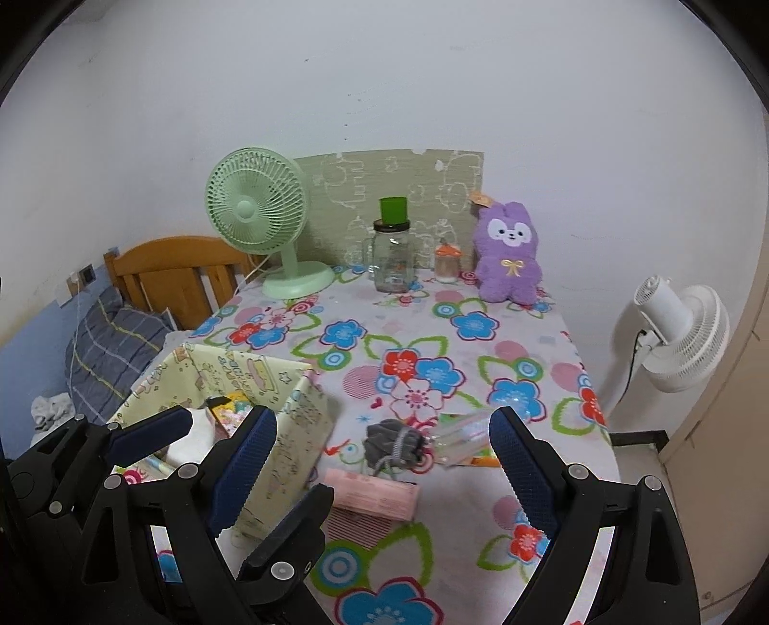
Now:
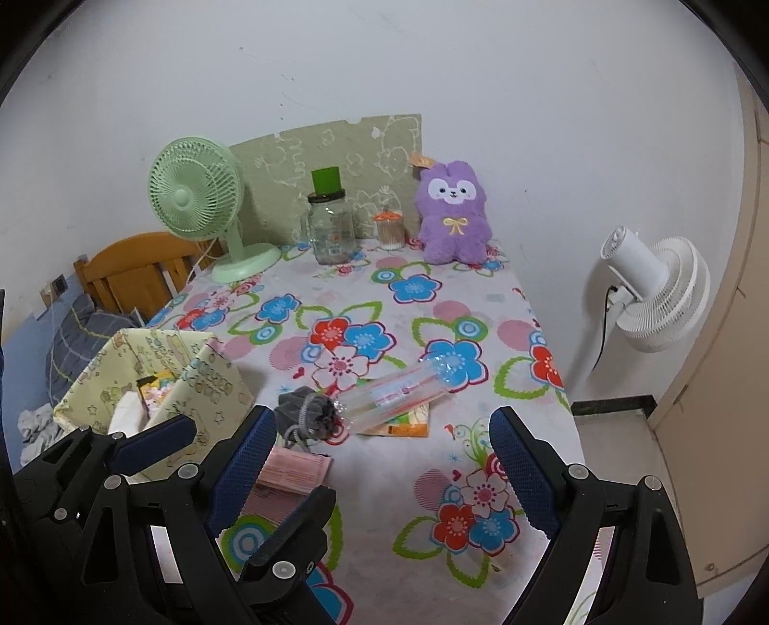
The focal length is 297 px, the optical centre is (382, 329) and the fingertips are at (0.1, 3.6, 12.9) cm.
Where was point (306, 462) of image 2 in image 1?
[399, 490]
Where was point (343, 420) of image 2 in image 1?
[436, 453]
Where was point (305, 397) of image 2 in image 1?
[399, 431]
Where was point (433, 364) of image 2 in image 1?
[501, 402]
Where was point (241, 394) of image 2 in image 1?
[326, 423]
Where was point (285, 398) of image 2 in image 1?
[375, 430]
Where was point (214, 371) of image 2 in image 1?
[310, 402]
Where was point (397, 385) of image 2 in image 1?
[485, 423]
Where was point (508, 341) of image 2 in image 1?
[561, 382]
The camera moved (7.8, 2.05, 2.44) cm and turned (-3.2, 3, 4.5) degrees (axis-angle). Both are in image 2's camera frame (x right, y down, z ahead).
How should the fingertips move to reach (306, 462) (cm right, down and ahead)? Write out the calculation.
In image 1: (399, 490)
Lens distortion: too large to triangulate
Estimated depth ≈ 23.1 cm
Right of the camera ≈ -6.5 cm
Down from the camera ≈ 11.4 cm
Offset = (right, down, depth) − fingertips = (-6.5, 11.4, 23.1) − (0.1, 3.6, 12.9) = (-6.6, 7.8, 10.2) cm
Between the fingers? no
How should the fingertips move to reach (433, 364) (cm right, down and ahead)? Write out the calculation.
In image 1: (501, 402)
Lens distortion: too large to triangulate
Estimated depth ≈ 26.0 cm
Right of the camera = (x − centre x) × depth ÷ focal length = (433 − 382) × 26.0 ÷ 297 = 4.5 cm
Down from the camera = (y − centre y) × depth ÷ focal length = (364 − 329) × 26.0 ÷ 297 = 3.1 cm
Offset = (right, down, depth) − fingertips = (4.5, 3.1, 26.0) − (0.1, 3.6, 12.9) = (4.4, -0.5, 13.1) cm
Between the fingers? no
